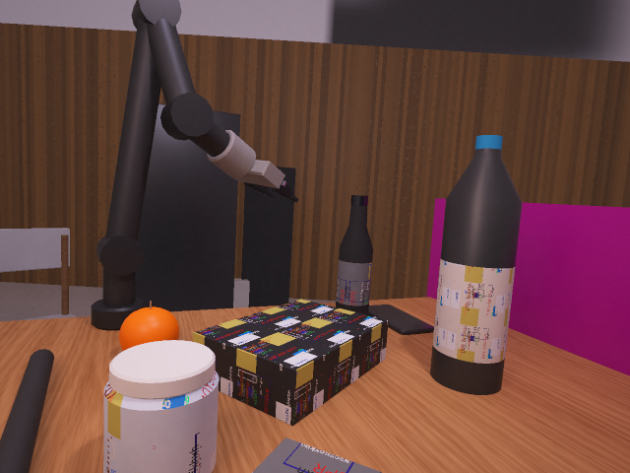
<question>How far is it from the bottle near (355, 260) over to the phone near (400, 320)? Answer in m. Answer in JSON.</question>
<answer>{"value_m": 0.148}</answer>
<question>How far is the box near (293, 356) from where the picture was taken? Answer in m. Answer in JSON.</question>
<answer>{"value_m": 0.420}</answer>
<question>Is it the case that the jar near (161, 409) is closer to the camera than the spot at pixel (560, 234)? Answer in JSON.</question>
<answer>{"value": true}</answer>
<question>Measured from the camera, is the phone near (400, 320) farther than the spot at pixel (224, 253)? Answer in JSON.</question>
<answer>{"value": false}</answer>
